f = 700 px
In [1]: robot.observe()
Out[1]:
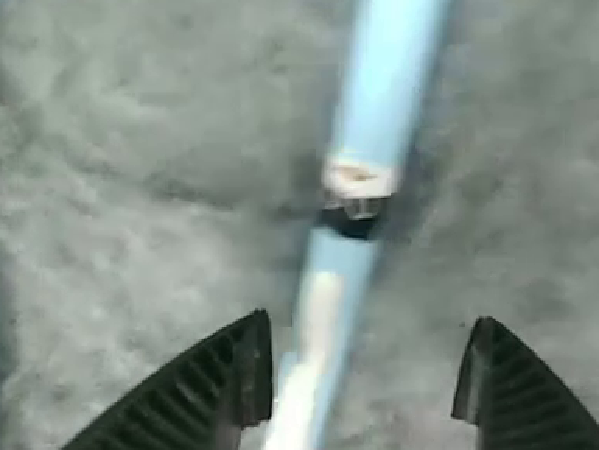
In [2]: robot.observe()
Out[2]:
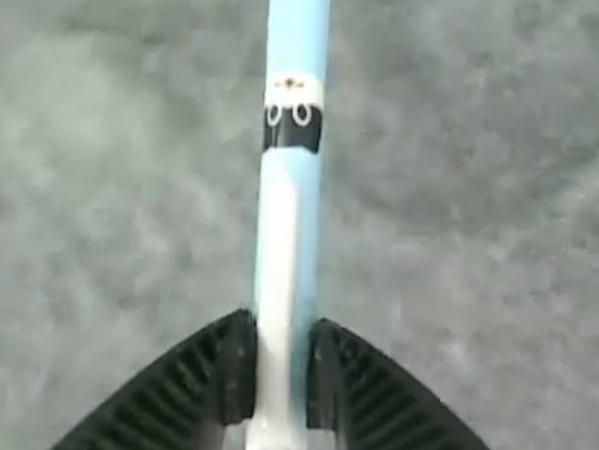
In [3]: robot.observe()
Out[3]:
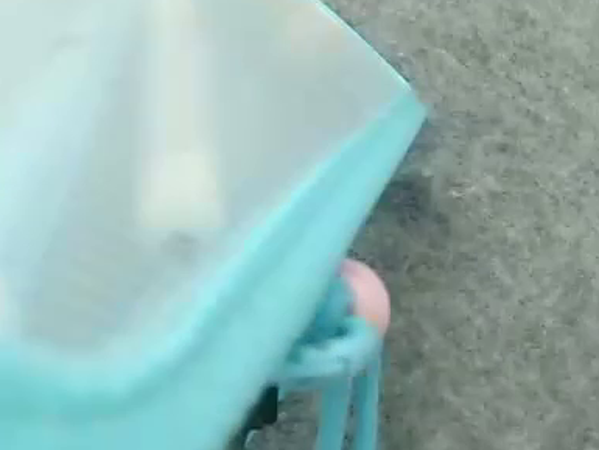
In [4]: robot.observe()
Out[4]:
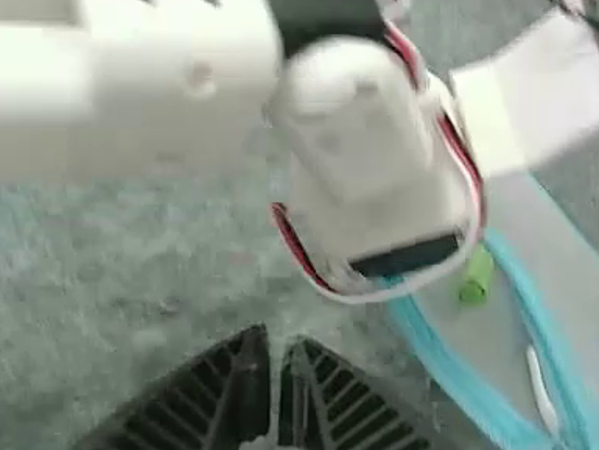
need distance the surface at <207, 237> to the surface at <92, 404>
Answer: 0.099 m
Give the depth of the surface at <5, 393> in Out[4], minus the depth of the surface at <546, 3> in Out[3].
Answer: 0.057 m
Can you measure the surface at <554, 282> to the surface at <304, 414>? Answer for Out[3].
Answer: 0.086 m
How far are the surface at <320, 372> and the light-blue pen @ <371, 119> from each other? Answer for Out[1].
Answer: 0.052 m
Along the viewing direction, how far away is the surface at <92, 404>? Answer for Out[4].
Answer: 0.306 m
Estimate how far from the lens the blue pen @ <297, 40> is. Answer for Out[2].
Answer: 0.131 m
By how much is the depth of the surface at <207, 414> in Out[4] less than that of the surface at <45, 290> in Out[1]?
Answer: 0.026 m
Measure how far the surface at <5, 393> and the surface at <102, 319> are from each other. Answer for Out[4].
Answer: 0.049 m
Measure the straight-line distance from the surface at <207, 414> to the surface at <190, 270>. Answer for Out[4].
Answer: 0.243 m
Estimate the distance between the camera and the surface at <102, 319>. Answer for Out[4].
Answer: 0.325 m
